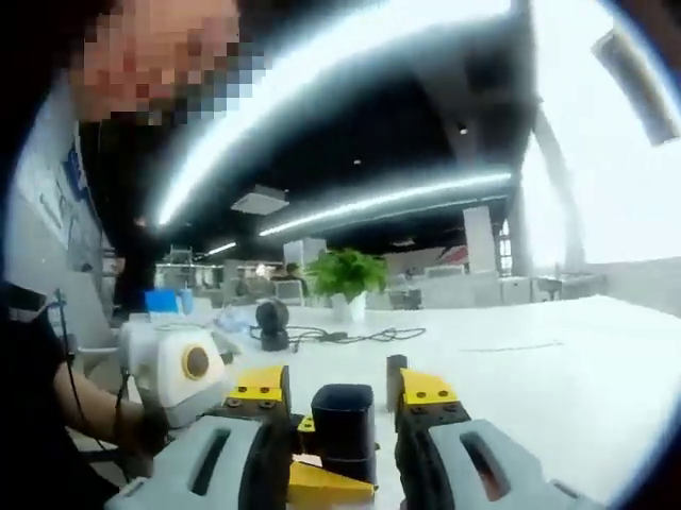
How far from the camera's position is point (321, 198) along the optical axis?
3945 millimetres

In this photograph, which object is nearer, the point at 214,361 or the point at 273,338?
the point at 214,361

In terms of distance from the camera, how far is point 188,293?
44.23 inches

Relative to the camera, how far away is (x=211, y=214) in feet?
12.91

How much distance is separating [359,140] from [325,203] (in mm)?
1806

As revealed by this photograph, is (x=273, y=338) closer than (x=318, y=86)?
Yes

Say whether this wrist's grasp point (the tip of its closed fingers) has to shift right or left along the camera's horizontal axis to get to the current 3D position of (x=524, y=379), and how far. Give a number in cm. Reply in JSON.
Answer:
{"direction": "right", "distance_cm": 26.3}

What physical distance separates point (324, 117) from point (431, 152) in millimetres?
1507

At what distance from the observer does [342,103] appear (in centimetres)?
185.9

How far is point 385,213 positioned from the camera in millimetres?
4415

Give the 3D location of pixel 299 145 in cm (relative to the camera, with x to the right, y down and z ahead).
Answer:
(-63.1, -144.2, 247.9)

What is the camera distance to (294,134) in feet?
7.43

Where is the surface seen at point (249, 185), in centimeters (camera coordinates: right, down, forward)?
(-162.6, -123.1, 324.1)

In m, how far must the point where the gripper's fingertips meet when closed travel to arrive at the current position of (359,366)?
0.35

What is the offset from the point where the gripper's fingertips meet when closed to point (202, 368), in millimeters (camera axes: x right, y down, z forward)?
(-121, 24, 1)

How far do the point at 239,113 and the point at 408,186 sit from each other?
2831mm

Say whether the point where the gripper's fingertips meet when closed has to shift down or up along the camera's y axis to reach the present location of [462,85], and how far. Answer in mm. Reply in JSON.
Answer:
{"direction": "up", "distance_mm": 1739}

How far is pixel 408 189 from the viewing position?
3.63 meters

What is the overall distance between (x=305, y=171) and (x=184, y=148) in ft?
5.86

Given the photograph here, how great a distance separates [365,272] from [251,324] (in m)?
0.49

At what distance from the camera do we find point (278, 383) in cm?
8.3

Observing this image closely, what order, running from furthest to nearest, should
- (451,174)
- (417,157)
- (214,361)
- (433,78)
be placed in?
(451,174) → (417,157) → (433,78) → (214,361)

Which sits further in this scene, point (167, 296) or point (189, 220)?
point (189, 220)

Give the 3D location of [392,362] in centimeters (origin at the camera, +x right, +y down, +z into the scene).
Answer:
(5.2, 12.8, 26.3)

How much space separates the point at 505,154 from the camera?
2.47m

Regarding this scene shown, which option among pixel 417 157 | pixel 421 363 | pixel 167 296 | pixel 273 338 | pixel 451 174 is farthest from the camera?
pixel 451 174

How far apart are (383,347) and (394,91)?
2.19 meters
